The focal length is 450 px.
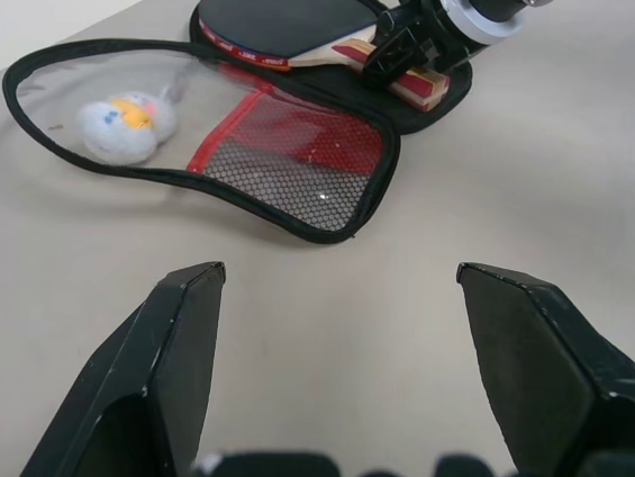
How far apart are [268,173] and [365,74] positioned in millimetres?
113

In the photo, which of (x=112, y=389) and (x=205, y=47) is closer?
(x=112, y=389)

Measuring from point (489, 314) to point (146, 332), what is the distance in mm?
65

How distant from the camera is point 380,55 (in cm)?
30.2

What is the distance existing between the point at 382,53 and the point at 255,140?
0.344ft

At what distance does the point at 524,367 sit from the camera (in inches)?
2.92

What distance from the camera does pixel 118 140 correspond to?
0.253 meters

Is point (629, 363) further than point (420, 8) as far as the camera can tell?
No

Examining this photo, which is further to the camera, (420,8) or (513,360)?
(420,8)

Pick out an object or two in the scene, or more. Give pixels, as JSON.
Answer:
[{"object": "table tennis paddle", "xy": [283, 25]}]

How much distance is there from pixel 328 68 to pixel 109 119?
0.166 m

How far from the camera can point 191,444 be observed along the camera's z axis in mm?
70

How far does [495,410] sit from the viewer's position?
0.085m

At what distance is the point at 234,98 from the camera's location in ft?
1.048

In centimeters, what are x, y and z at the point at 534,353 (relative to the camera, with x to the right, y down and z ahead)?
(3.5, 1.9, 7.1)

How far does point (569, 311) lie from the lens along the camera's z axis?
0.072 metres

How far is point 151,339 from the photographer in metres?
0.065

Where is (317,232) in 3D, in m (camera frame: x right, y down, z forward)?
(0.000, -0.003, 0.237)
